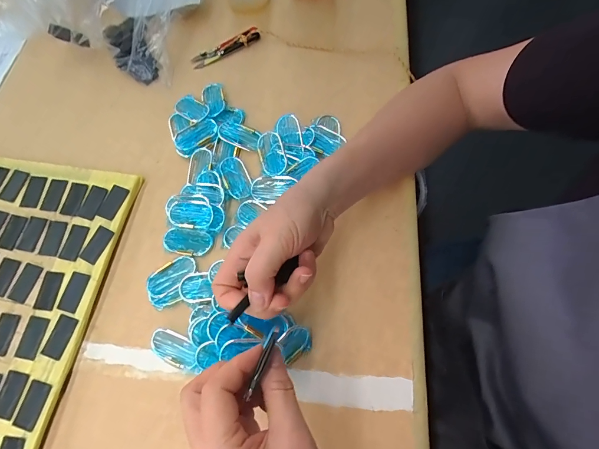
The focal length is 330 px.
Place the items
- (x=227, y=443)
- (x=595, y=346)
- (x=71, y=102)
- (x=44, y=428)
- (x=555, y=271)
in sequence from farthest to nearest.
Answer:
(x=71, y=102) → (x=44, y=428) → (x=555, y=271) → (x=595, y=346) → (x=227, y=443)

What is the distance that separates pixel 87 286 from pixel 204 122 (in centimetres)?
23.9

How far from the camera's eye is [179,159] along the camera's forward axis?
418 millimetres

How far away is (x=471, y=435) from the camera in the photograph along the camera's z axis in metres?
0.402

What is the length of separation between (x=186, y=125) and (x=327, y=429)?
1.277 feet

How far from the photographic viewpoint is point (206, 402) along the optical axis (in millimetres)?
212

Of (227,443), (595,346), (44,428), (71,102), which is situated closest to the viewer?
(227,443)

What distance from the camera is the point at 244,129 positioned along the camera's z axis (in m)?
0.419

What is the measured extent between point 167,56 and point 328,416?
494 millimetres

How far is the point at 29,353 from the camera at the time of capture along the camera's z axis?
1.135 ft

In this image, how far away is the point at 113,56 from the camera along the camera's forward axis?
0.478 m

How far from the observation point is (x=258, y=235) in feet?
0.902

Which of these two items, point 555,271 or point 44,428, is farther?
point 44,428

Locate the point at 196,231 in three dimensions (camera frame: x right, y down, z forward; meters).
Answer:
(-0.119, 0.008, 0.378)

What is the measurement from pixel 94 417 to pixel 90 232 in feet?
0.645

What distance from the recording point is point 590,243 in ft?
0.800

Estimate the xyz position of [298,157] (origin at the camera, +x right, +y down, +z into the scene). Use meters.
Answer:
(-0.002, -0.080, 0.394)

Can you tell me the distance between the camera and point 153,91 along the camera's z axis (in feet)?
1.516

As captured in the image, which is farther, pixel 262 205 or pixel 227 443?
pixel 262 205

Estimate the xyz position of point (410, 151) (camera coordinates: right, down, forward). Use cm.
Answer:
(11.9, -7.9, 35.6)

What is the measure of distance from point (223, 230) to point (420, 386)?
25.7 cm

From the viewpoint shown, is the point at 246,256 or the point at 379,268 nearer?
the point at 246,256

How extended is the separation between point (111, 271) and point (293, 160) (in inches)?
9.75
